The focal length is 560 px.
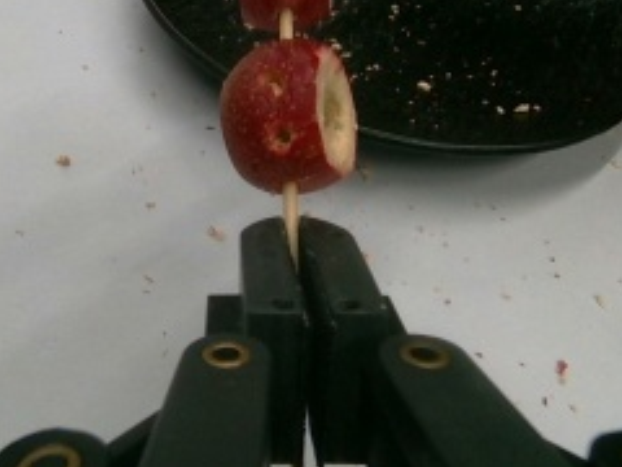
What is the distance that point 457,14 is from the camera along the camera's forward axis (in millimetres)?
250

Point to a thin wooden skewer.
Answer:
(288, 201)

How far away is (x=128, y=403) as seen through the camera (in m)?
0.13

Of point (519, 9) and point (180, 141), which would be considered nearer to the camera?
point (180, 141)

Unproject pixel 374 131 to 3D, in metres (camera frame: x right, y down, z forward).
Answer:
(0.018, -0.030, 0.169)

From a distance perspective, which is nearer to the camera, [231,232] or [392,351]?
[392,351]

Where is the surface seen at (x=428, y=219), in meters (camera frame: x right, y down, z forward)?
(0.036, -0.004, 0.185)

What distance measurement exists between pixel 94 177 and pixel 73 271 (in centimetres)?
3.4

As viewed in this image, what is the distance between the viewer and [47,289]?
5.50 inches

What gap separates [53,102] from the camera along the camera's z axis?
0.593 ft

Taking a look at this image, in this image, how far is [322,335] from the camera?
0.08 m

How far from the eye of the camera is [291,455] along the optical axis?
7.7cm

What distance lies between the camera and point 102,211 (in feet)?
0.52

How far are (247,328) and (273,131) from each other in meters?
0.03

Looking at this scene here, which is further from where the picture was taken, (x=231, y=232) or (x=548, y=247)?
(x=548, y=247)

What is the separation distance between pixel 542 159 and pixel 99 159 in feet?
0.51

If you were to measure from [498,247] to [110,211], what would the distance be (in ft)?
0.39

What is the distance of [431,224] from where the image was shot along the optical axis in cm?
18.4
